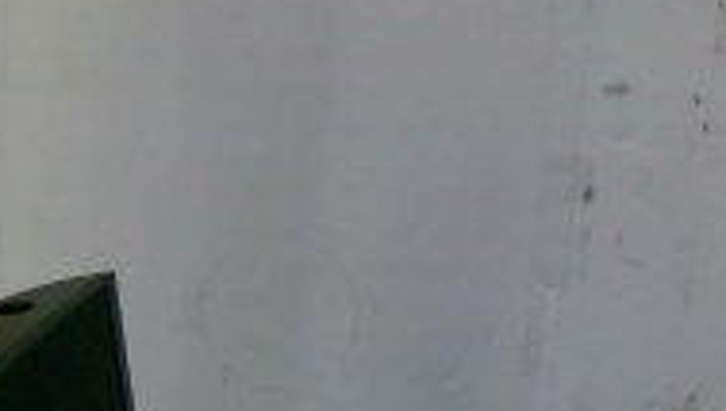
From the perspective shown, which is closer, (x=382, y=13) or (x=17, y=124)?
(x=382, y=13)

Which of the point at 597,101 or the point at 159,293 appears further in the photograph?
the point at 159,293

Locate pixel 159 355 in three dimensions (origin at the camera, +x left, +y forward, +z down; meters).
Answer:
(0.063, 0.267, 0.048)

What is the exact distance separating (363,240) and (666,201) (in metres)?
0.09

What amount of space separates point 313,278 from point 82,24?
10.6cm

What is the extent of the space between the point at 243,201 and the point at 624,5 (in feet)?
0.42

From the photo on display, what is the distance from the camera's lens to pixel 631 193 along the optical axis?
242 mm

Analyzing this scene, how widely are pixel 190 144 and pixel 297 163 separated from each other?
0.03 metres

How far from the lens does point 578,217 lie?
0.24m

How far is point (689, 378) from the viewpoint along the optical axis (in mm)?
238

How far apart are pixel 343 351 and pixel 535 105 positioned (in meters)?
0.09

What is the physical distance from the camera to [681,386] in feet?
0.78

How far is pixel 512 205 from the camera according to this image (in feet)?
0.81

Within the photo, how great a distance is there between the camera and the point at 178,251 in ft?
0.87

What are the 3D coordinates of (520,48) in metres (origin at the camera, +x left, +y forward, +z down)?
(-0.047, 0.248, -0.046)

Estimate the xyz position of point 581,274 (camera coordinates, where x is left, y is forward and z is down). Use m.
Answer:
(-0.066, 0.244, 0.021)

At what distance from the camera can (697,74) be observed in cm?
23.9

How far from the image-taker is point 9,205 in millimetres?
277

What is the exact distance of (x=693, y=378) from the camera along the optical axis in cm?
23.7

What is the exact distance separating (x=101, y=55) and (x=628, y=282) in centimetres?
17.5
